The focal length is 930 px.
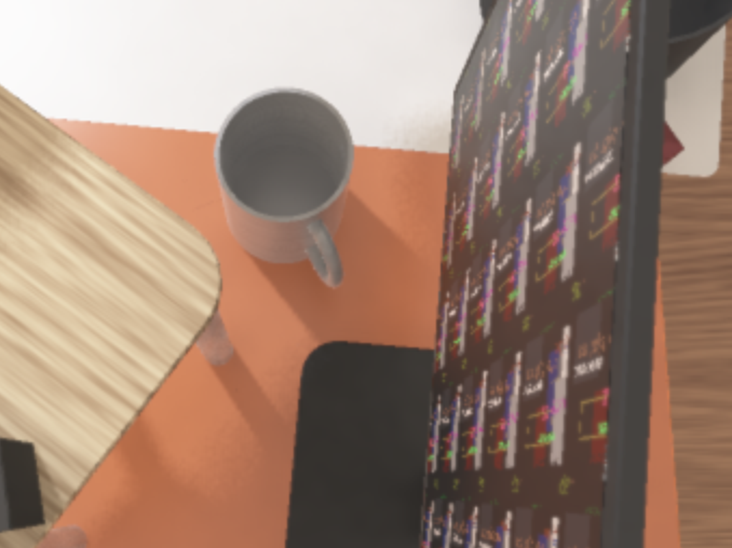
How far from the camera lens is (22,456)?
36.7 cm

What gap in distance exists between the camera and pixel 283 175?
0.681 metres

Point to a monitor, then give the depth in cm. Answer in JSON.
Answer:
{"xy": [512, 417], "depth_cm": 36.7}

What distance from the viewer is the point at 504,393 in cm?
38.6

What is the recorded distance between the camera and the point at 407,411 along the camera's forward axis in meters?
0.645

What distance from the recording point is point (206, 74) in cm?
69.7

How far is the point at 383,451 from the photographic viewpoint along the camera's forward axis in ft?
2.092

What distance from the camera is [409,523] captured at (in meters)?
0.629

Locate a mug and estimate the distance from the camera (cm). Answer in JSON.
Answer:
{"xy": [286, 175], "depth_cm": 68.1}

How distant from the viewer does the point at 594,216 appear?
29.5 centimetres

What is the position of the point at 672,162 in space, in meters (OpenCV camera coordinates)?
(0.215, -0.076, 0.711)
